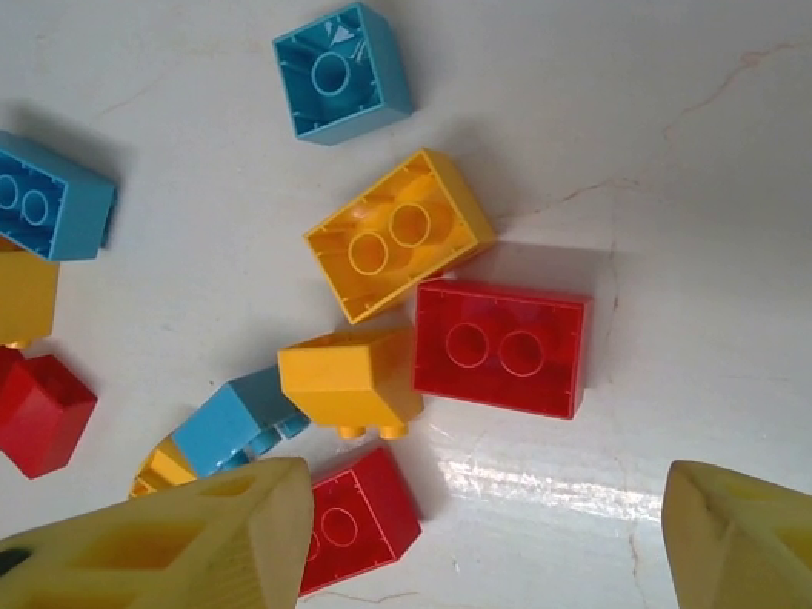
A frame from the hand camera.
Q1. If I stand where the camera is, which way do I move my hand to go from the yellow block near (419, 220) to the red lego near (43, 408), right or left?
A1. Left

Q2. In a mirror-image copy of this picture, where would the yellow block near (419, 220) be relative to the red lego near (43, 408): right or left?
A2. Left

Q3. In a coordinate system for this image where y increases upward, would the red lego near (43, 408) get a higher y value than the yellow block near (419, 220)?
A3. No

